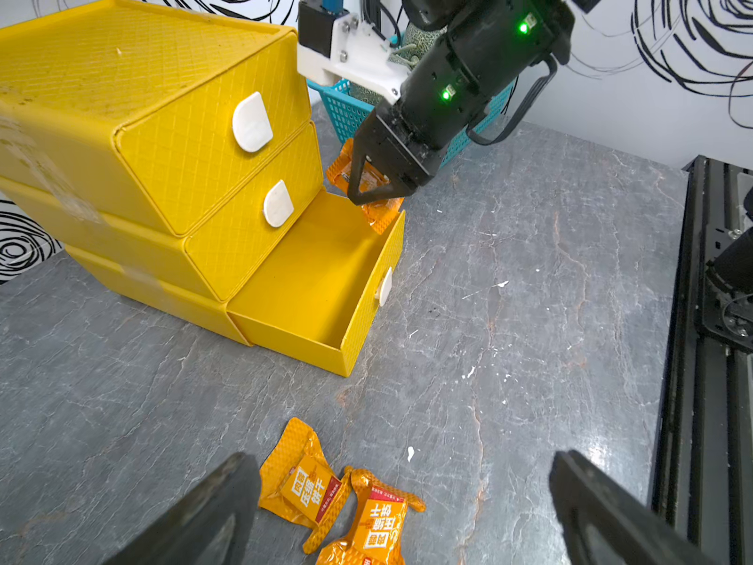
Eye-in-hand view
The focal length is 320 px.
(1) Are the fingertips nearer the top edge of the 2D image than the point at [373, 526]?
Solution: yes
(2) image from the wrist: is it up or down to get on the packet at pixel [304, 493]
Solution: down
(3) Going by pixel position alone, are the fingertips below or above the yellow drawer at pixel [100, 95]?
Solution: below
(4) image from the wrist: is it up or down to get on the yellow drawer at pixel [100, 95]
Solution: up
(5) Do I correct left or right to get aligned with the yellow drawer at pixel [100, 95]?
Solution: left
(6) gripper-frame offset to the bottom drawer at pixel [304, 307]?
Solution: 116 millimetres left; 101 millimetres down; 257 millimetres forward
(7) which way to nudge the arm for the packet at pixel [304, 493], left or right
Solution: left
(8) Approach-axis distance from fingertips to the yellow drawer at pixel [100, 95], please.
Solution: 165 millimetres
